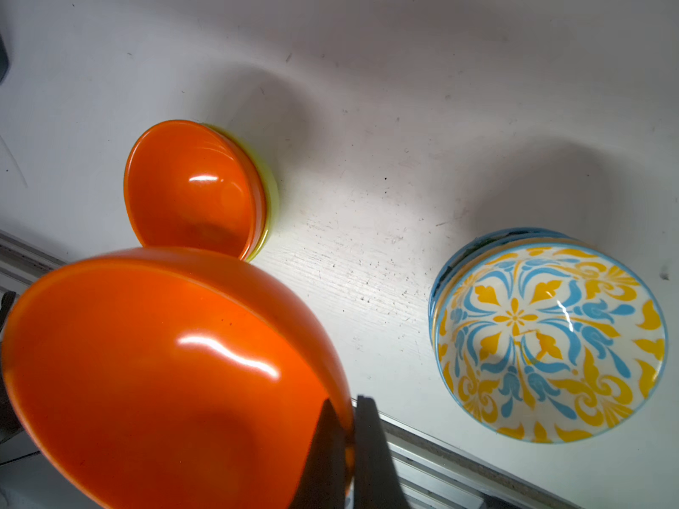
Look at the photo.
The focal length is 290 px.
Prompt: Check whether the point at <507, 364> lies at a greater depth than the point at <444, 329>.
Response: Yep

Prompt: What's the camera's distance to the point at <181, 425>? (in centimeters)
Response: 12.3 cm

Prompt: How far is the point at <217, 409> from the point at <444, 329>? (in centimeters)
Response: 13.5 cm

Prompt: how far away is the point at <217, 409> from the camera in this shot
(in centimeters)
Response: 12.7 cm

Prompt: Tell me how far into the scene the point at <536, 175> sits, measured from the camera. (in centimeters)
Response: 22.4 cm

Prompt: What's the range from the camera to the point at <593, 188>? (in centimeters)
Response: 21.7 cm

Prompt: From the camera's point of view, is the point at <666, 484> more than 10 cm away?
Response: Yep

